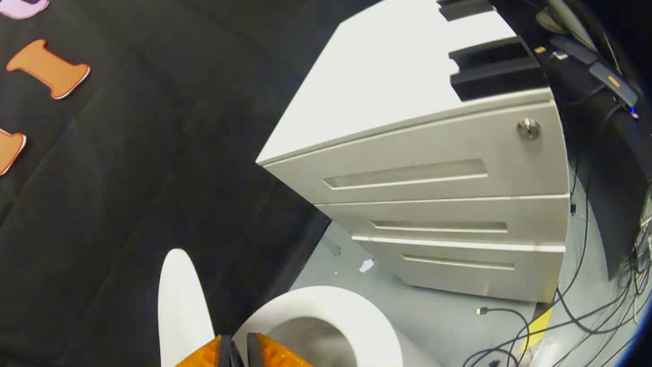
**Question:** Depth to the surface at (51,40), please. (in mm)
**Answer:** Its depth is about 643 mm.

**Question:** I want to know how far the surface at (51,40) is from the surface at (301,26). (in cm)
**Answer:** I get 111.0 cm.

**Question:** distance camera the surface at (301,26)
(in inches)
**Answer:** About 49.6 in from the camera.

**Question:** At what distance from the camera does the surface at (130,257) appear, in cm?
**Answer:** Approximately 84.4 cm.

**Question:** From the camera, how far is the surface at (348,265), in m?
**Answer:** It's about 1.179 m away.

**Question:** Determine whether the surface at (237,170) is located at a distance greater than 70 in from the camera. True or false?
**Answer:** false

